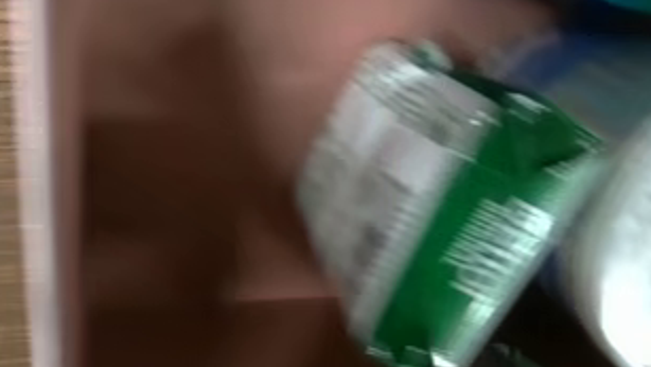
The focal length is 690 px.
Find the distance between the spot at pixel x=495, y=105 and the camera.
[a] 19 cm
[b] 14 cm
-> b
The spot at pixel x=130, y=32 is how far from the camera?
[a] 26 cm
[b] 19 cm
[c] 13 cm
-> b
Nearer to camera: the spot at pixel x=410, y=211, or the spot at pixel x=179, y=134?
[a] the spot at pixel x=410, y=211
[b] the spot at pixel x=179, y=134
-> a
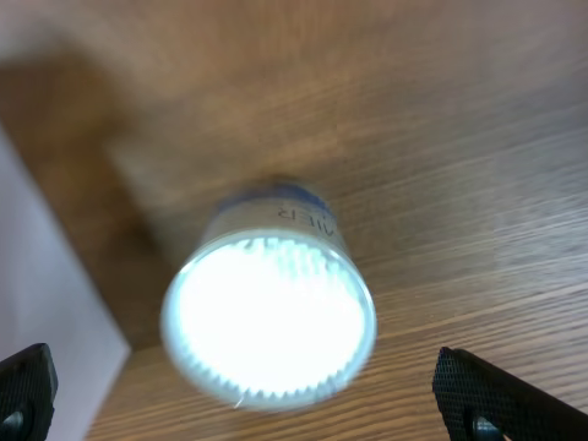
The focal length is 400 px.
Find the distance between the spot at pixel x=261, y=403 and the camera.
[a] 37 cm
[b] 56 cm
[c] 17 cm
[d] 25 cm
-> c
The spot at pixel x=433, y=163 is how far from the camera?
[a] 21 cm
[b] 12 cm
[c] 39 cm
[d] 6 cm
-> a
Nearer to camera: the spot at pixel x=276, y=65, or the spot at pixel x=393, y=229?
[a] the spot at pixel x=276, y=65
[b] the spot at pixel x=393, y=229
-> a
